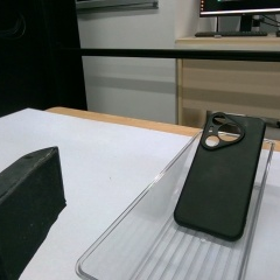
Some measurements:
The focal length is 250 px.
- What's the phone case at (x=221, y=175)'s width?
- 0.075 meters.
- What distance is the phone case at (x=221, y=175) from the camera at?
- 0.298 meters.
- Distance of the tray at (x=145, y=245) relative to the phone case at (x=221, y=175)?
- 0.117 meters.
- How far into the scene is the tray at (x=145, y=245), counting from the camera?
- 0.252 meters.
